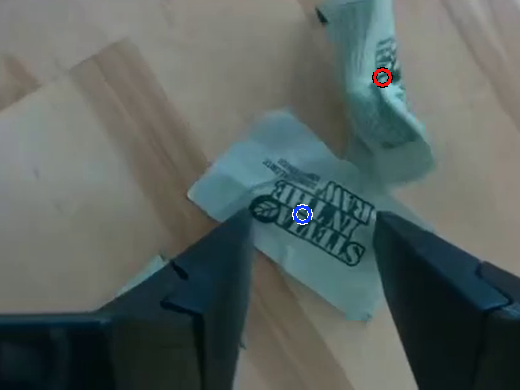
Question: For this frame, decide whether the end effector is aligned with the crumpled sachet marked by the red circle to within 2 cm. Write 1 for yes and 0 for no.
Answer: 0

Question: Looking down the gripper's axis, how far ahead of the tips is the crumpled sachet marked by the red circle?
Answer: Measured along the approach axis, the fingertips are short of the crumpled sachet marked by the red circle by 0.6 cm.

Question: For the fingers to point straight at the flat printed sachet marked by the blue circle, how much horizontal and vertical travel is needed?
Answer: The horizontal and vertical correction to target the flat printed sachet marked by the blue circle is 0.6 cm left and 0.7 cm up.

